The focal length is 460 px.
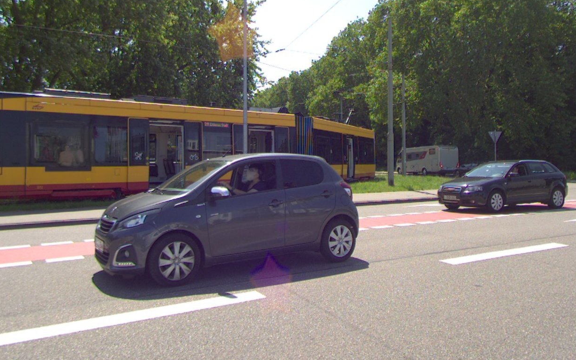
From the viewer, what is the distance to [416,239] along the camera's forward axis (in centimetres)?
796

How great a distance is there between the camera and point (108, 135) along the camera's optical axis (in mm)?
17251

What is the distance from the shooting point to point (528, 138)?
43150mm

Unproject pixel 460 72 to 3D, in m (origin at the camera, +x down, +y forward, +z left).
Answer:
(-11.02, 49.23, -18.35)

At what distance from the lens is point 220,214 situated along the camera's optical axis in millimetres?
5448

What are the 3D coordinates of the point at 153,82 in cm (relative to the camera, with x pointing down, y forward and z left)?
(-694, 3342, 997)

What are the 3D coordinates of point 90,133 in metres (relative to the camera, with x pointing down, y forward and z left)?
(-1.42, 14.35, 6.28)

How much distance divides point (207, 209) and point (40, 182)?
34.3 ft

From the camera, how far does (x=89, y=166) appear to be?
14.5m

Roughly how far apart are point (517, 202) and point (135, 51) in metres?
25.0

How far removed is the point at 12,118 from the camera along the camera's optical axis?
42.8 ft

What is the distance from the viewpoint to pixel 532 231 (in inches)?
353

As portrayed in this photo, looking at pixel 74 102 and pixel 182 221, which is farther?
pixel 74 102

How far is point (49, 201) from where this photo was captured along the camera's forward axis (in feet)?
43.1

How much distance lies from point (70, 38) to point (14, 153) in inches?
573

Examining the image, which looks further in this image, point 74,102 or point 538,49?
point 538,49

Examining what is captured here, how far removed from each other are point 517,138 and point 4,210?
44277 millimetres

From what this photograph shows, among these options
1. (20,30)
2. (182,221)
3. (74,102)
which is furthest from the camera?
(20,30)

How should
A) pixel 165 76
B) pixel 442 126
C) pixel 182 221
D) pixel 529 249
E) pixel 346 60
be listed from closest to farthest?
pixel 182 221, pixel 529 249, pixel 165 76, pixel 442 126, pixel 346 60

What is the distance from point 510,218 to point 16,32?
78.2ft

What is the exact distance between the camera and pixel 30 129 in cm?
1342

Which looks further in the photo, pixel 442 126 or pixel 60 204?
pixel 442 126

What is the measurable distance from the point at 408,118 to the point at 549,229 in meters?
37.1
